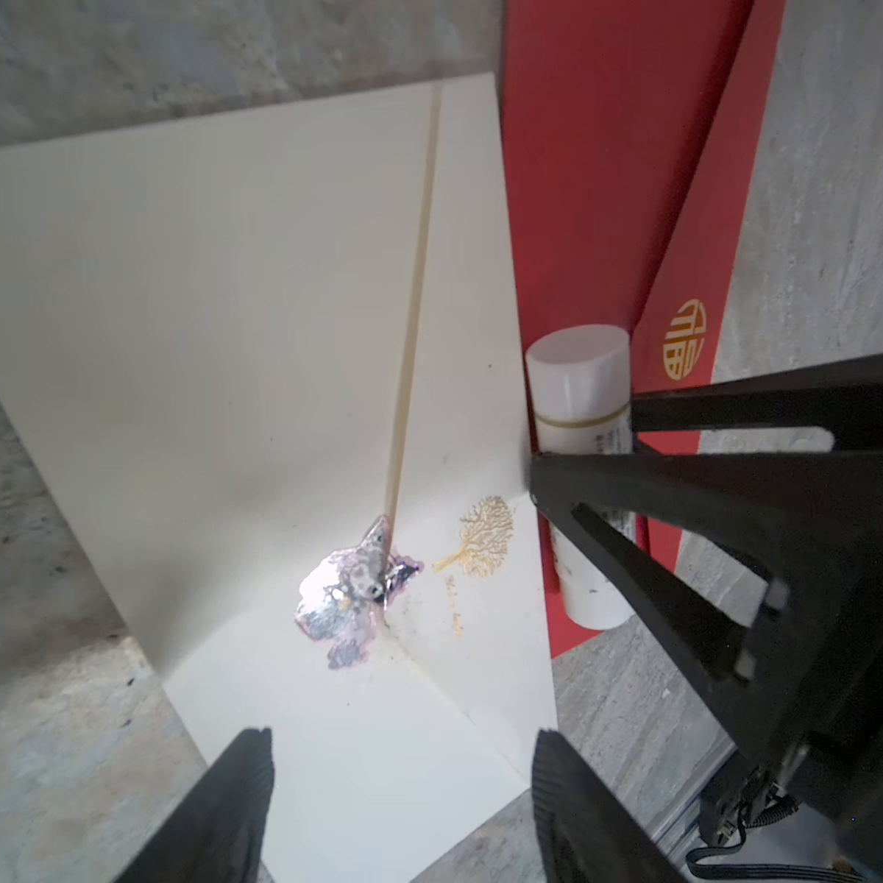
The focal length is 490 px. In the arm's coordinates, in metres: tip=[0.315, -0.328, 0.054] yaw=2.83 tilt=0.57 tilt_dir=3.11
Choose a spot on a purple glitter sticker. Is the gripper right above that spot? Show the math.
Purple glitter sticker: pixel (363, 575)
Spot straight below the gripper: (315, 634)
Offset right in the image ≈ 0.014 m
Offset up in the image ≈ 0.013 m
Image right, in the arm's axes = (cos(yaw), sin(yaw)) = (cos(2.83), sin(2.83)) = (-0.952, 0.307)
Image up, in the arm's axes = (-sin(yaw), cos(yaw)) = (-0.307, -0.952)
Move = offset right × image right + offset up × image up = 0.014 × (-0.952, 0.307) + 0.013 × (-0.307, -0.952) = (-0.017, -0.008) m
Goal = tip + move = (0.315, -0.328) + (-0.017, -0.008) = (0.298, -0.336) m
Length of the move = √((-0.017)² + (-0.008)²) = 0.019 m
Lined up (within 0.02 m)? 0.019 < 0.02, so yes
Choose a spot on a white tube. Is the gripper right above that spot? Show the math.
White tube: pixel (578, 360)
Spot straight below the gripper: (315, 634)
Offset right in the image ≈ 0.065 m
Offset up in the image ≈ 0.063 m
Image right, in the arm's axes = (cos(yaw), sin(yaw)) = (cos(2.83), sin(2.83)) = (-0.952, 0.307)
Image up, in the arm's axes = (-sin(yaw), cos(yaw)) = (-0.307, -0.952)
Move = offset right × image right + offset up × image up = 0.065 × (-0.952, 0.307) + 0.063 × (-0.307, -0.952) = (-0.081, -0.040) m
Goal = tip + move = (0.315, -0.328) + (-0.081, -0.040) = (0.234, -0.368) m
Length of the move = √((-0.081)² + (-0.040)²) = 0.090 m
Lined up (within 0.02 m)? 0.090 ≥ 0.02, so no
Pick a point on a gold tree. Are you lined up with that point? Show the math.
Gold tree: pixel (485, 531)
Spot straight below the gripper: (315, 634)
Offset right in the image ≈ 0.053 m
Offset up in the image ≈ 0.016 m
Image right, in the arm's axes = (cos(yaw), sin(yaw)) = (cos(2.83), sin(2.83)) = (-0.952, 0.307)
Image up, in the arm's axes = (-sin(yaw), cos(yaw)) = (-0.307, -0.952)
Move = offset right × image right + offset up × image up = 0.053 × (-0.952, 0.307) + 0.016 × (-0.307, -0.952) = (-0.055, 0.001) m
Goal = tip + move = (0.315, -0.328) + (-0.055, 0.001) = (0.260, -0.327) m
Length of the move = √((-0.055)² + 0.001²) = 0.055 m
Lined up (within 0.02 m)? 0.055 ≥ 0.02, so no
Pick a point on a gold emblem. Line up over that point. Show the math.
Gold emblem: pixel (686, 332)
Spot straight below the gripper: (315, 634)
Offset right in the image ≈ 0.140 m
Offset up in the image ≈ 0.066 m
Image right, in the arm's axes = (cos(yaw), sin(yaw)) = (cos(2.83), sin(2.83)) = (-0.952, 0.307)
Image up, in the arm's axes = (-sin(yaw), cos(yaw)) = (-0.307, -0.952)
Move = offset right × image right + offset up × image up = 0.140 × (-0.952, 0.307) + 0.066 × (-0.307, -0.952) = (-0.154, -0.020) m
Goal = tip + move = (0.315, -0.328) + (-0.154, -0.020) = (0.161, -0.348) m
Length of the move = √((-0.154)² + (-0.020)²) = 0.155 m
Lined up to begin with (within 0.02 m)? 0.155 ≥ 0.02, so no
